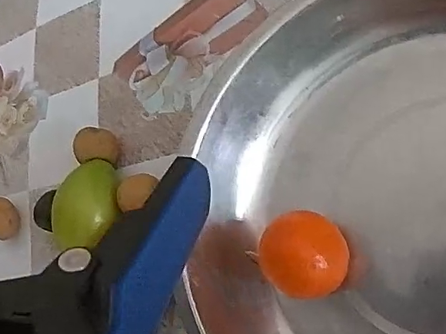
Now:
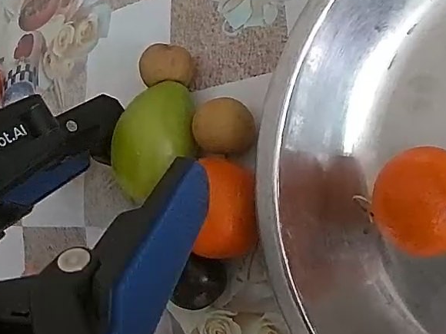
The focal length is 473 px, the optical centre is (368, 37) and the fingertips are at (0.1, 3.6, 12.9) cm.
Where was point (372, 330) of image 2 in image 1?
out of view
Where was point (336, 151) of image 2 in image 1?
[231, 216]
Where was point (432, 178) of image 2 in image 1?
[304, 235]
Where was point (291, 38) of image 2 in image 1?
[191, 122]
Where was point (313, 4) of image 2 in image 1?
[208, 94]
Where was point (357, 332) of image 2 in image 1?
out of view
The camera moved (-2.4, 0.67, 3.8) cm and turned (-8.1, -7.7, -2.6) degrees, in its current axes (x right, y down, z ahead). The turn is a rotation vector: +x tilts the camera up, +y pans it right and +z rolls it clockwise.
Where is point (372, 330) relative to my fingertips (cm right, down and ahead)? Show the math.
In image 1: out of view, so can't triangulate
Estimated depth ~ 14.2 cm
Right of the camera ~ 0.1 cm
Down from the camera ~ 10.2 cm
Offset = (right, down, depth) - fingertips = (0.1, 10.2, 14.2) - (0.1, 3.6, 12.9) = (0.0, 6.6, 1.3) cm
If I closed now, would that point be between the fingertips? no
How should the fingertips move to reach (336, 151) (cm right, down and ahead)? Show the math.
In image 1: (231, 216)
Lens distortion: too large to triangulate
Estimated depth ~ 17.2 cm
Right of the camera ~ -1.2 cm
Down from the camera ~ 4.3 cm
Offset = (right, down, depth) - fingertips = (-1.2, 4.3, 17.2) - (0.1, 3.6, 12.9) = (-1.3, 0.7, 4.3) cm
If I closed now, would that point be between the fingertips? no
